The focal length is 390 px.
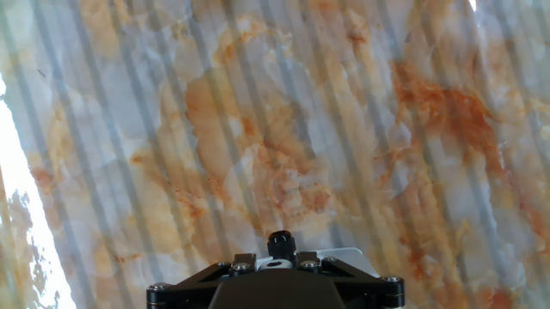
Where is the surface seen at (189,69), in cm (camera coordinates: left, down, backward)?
(9.7, -9.9, -42.5)

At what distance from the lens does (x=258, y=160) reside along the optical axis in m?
0.427

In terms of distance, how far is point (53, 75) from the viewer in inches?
16.85

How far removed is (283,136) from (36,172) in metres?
0.276

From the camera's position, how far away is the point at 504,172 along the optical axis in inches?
16.57

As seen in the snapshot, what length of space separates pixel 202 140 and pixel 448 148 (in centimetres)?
26.8

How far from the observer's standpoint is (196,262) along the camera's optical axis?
429mm

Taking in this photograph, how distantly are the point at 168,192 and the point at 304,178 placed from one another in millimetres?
151

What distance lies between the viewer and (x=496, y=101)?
0.419 m

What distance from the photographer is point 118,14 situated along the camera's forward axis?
0.425 meters

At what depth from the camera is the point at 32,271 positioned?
0.434 metres

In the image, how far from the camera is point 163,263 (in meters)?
0.431

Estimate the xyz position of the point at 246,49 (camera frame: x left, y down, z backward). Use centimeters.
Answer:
(3.5, -12.1, -42.4)

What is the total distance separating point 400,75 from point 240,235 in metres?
0.247

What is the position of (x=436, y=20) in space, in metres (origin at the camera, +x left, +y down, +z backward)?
(-0.170, -0.151, -0.419)

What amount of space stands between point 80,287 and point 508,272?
1.545ft

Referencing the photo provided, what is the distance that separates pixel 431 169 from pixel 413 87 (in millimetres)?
91

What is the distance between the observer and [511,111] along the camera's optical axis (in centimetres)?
41.9
